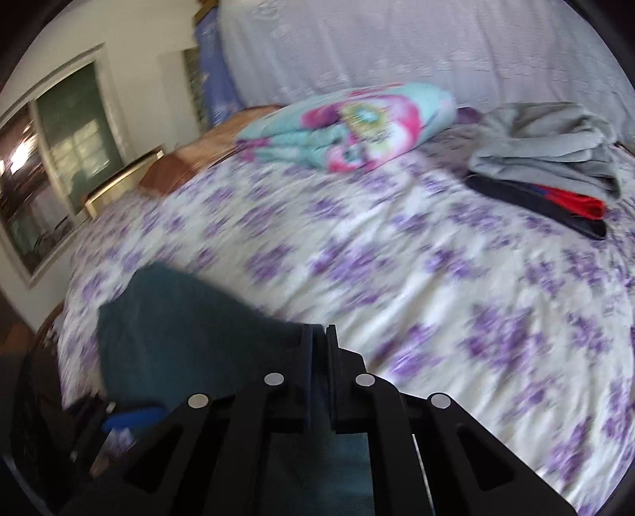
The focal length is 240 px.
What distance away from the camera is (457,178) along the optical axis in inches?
12.42

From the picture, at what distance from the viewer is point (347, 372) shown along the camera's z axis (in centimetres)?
8.3

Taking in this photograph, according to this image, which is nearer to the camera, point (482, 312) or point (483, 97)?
point (482, 312)

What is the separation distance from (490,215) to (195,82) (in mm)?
1769

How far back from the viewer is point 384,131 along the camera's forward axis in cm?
32.4

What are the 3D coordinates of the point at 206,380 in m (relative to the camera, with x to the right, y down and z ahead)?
(-0.077, 0.075, 0.144)

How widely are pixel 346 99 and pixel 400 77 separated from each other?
339mm

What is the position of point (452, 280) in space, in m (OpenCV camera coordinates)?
(0.115, 0.008, 0.188)

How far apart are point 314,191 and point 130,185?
1.483 meters

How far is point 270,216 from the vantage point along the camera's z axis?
30.6 cm

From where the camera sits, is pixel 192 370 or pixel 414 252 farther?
pixel 414 252

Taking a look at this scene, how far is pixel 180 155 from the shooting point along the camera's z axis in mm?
547

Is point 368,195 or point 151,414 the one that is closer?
point 151,414

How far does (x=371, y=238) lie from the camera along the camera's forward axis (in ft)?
0.815

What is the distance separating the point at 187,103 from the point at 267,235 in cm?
163.2

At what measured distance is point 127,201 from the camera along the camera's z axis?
63.0 cm

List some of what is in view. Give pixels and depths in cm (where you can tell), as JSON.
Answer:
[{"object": "pants", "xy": [178, 337], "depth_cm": 16.7}, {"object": "window", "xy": [52, 158]}]

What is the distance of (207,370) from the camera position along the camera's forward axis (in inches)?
5.83
